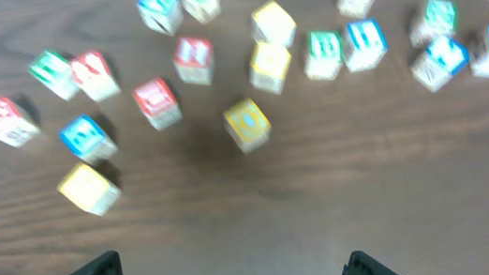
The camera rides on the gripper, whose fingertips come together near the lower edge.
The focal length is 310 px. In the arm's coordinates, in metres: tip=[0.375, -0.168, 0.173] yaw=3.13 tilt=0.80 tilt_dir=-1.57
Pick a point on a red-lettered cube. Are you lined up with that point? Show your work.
Red-lettered cube: pixel (5, 119)
Going straight down, the gripper lands at: (230, 269)
Error right in the picture: about -0.210 m
Error up in the picture: about 0.127 m
Picture right, in the arm's axes = (cos(yaw), sin(yaw)) = (cos(3.13), sin(3.13)) = (-1.000, 0.012)
Picture up, in the arm's axes = (-sin(yaw), cos(yaw)) = (-0.012, -1.000)
Move = error right * picture right + error up * picture up = -0.210 * (-1.000, 0.012) + 0.127 * (-0.012, -1.000) = (0.208, -0.130) m
Target = tip + move = (0.375, -0.168) + (0.208, -0.130) = (0.583, -0.298) m
Length of the move = sqrt(0.208^2 + (-0.130)^2) = 0.245 m
Lined up (within 0.02 m)? 0.245 >= 0.02, so no
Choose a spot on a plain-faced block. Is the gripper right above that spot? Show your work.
Plain-faced block: pixel (275, 25)
Going straight down, the gripper lands at: (230, 269)
Error right in the picture: about 0.042 m
Error up in the picture: about 0.227 m
Picture right, in the arm's axes = (cos(yaw), sin(yaw)) = (cos(3.13), sin(3.13)) = (-1.000, 0.012)
Picture up, in the arm's axes = (-sin(yaw), cos(yaw)) = (-0.012, -1.000)
Move = error right * picture right + error up * picture up = 0.042 * (-1.000, 0.012) + 0.227 * (-0.012, -1.000) = (-0.045, -0.226) m
Target = tip + move = (0.375, -0.168) + (-0.045, -0.226) = (0.330, -0.394) m
Length of the move = sqrt((-0.045)^2 + (-0.226)^2) = 0.230 m
Lined up (within 0.02 m)? 0.230 >= 0.02, so no
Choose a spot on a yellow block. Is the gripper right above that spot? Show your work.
Yellow block: pixel (244, 115)
Going straight down, the gripper lands at: (230, 269)
Error right in the picture: about 0.011 m
Error up in the picture: about 0.129 m
Picture right, in the arm's axes = (cos(yaw), sin(yaw)) = (cos(3.13), sin(3.13)) = (-1.000, 0.012)
Picture up, in the arm's axes = (-sin(yaw), cos(yaw)) = (-0.012, -1.000)
Move = error right * picture right + error up * picture up = 0.011 * (-1.000, 0.012) + 0.129 * (-0.012, -1.000) = (-0.013, -0.129) m
Target = tip + move = (0.375, -0.168) + (-0.013, -0.129) = (0.362, -0.297) m
Length of the move = sqrt((-0.013)^2 + (-0.129)^2) = 0.130 m
Lined up (within 0.02 m)? 0.130 >= 0.02, so no
